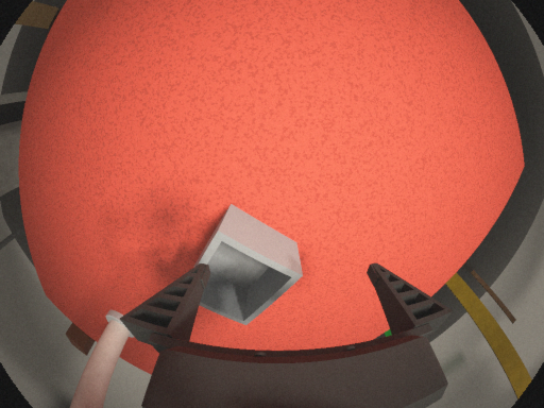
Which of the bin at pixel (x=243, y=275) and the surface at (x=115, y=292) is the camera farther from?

the surface at (x=115, y=292)

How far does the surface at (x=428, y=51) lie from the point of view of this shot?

12 cm

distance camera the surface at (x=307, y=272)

24 cm

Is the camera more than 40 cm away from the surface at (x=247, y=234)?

no

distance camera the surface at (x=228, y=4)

12 cm

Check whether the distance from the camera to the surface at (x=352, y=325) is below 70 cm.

yes

